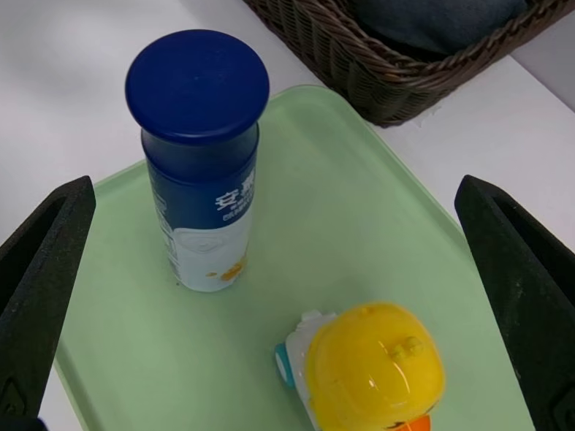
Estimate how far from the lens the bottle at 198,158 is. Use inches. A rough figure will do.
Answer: Approximately 6 in.
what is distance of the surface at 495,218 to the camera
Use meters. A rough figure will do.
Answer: Roughly 0.10 m.
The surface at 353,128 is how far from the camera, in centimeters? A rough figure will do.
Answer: It's roughly 37 cm from the lens.
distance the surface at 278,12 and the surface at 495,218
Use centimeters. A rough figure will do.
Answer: It's about 32 cm.
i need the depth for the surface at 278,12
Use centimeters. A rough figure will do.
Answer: Looks like 37 cm.
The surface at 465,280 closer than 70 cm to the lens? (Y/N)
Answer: Y
